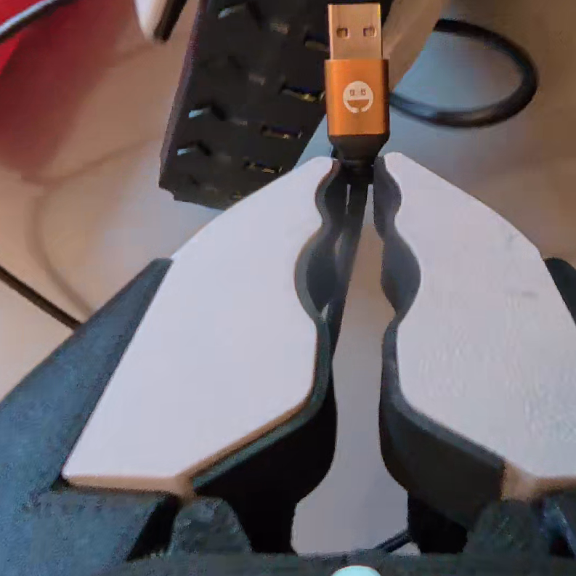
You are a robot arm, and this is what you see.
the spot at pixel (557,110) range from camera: 26 cm.
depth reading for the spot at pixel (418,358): 8 cm.
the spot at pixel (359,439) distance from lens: 25 cm.
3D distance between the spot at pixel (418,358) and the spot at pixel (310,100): 12 cm.
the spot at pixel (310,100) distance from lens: 18 cm.
